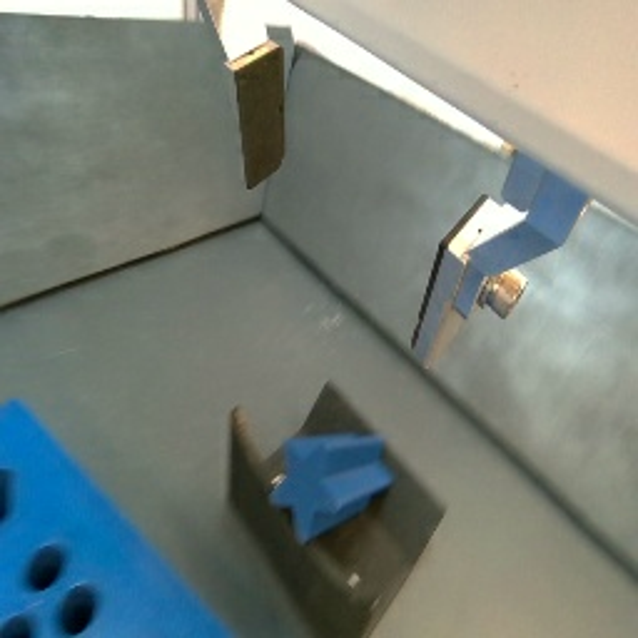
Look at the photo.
**Question:** For my depth test, please say which of point (482, 365) and point (462, 90) is the farther object.
**Answer:** Point (482, 365), it's more distant.

**Question:** Need the closer of point (272, 150) and point (432, 210) to the camera.
**Answer:** Point (272, 150) is the nearer one.

**Question:** Kindly provide the distance between point (432, 210) and point (609, 352).
**Answer:** It's about 202 millimeters.

**Question:** From where this photo was taken, how far away is point (148, 247)?
**Answer:** The depth is 451 millimeters.

